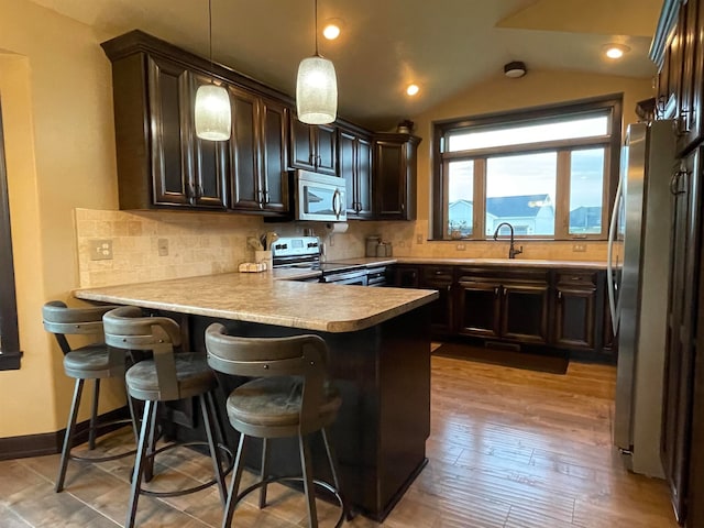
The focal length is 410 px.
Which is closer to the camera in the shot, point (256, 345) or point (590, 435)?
point (256, 345)

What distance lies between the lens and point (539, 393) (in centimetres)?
309

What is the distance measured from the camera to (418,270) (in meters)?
4.48

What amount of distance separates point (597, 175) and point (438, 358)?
8.09 feet

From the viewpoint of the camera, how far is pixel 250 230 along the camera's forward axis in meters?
3.58

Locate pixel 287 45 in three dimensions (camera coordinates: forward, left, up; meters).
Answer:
(3.11, 0.49, 1.66)

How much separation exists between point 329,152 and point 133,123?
191 cm

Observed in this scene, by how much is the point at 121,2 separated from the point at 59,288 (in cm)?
165

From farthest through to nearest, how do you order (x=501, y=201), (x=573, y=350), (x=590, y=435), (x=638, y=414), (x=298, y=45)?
1. (x=501, y=201)
2. (x=573, y=350)
3. (x=298, y=45)
4. (x=590, y=435)
5. (x=638, y=414)

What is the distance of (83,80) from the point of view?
7.82 ft

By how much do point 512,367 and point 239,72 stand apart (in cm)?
334

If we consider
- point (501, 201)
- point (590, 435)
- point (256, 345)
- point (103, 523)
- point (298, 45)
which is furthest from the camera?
point (501, 201)

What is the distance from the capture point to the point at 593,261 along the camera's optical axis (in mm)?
4113

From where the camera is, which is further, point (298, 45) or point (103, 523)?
point (298, 45)

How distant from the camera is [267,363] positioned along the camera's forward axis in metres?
1.26

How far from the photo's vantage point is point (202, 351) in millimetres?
2197

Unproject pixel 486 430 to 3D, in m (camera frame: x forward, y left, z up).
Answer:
(2.51, -0.83, -1.02)

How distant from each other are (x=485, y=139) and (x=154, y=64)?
3.60m

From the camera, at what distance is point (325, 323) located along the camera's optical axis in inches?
56.2

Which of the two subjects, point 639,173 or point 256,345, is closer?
point 256,345

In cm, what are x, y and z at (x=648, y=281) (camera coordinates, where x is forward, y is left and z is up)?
(199, -144, -8)

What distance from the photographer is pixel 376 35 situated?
328 centimetres

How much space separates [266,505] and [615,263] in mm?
2410
